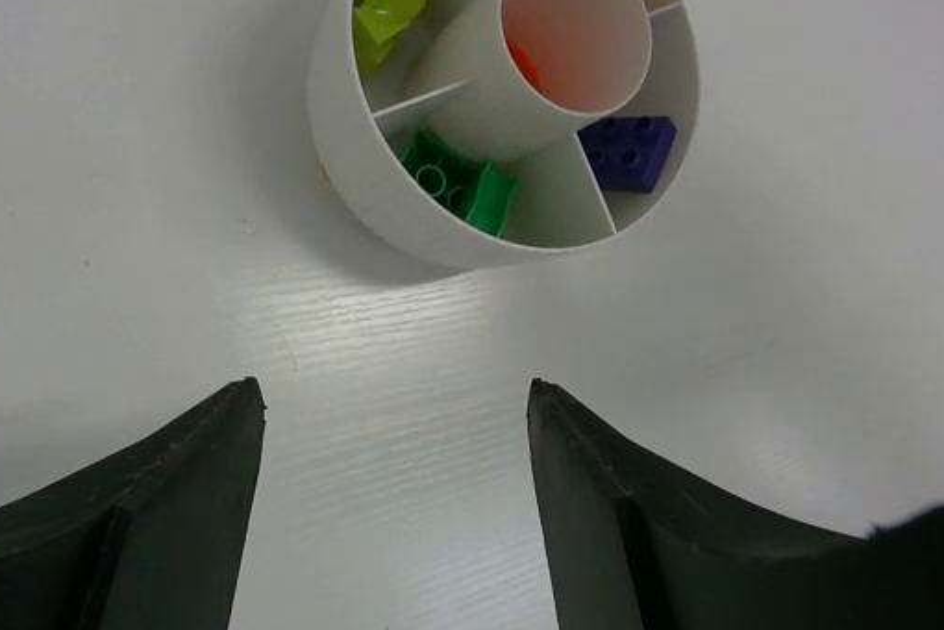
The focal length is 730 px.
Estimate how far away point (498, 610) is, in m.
0.35
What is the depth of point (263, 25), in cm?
32.6
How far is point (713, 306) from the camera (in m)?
0.41
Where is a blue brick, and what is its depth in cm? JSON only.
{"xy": [626, 151], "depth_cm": 29.6}
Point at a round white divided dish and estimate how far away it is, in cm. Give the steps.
Position in the image: (606, 37)
Opposite edges: (308, 98), (690, 25)
Size in the image = sqrt((690 - 308)**2 + (98 - 25)**2) = 389 px
True size ~ 16.0 cm
Depth = focal length * true size / size in the image = 730 * 16.0 / 389 = 30.0 cm
